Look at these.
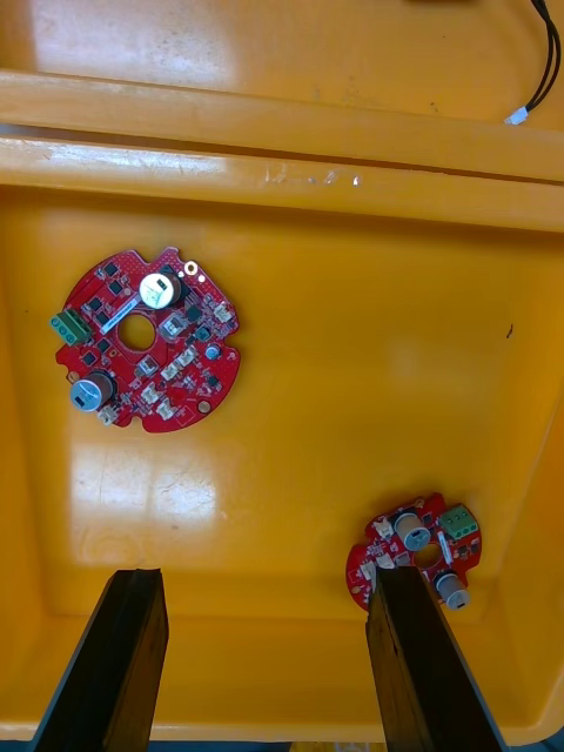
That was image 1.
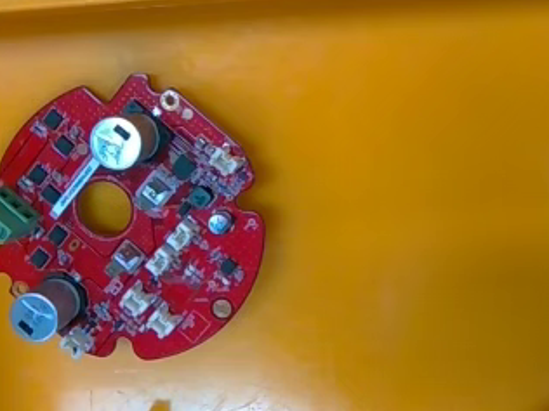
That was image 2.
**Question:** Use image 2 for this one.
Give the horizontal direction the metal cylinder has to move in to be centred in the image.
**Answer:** Right

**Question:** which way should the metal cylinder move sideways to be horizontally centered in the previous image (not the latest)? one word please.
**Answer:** Left

